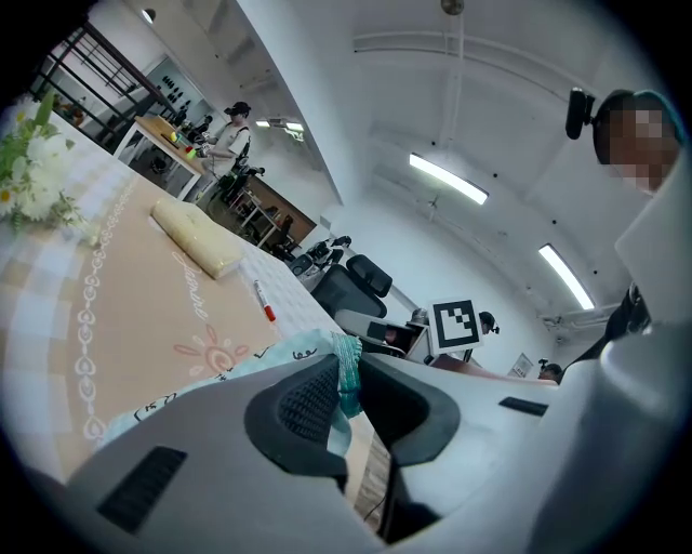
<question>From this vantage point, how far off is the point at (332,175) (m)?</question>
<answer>3.04 m</answer>
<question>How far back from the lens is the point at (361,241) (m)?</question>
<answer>3.66 m</answer>
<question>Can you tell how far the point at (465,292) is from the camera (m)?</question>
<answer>2.93 m</answer>
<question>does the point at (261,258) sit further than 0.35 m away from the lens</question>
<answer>yes</answer>
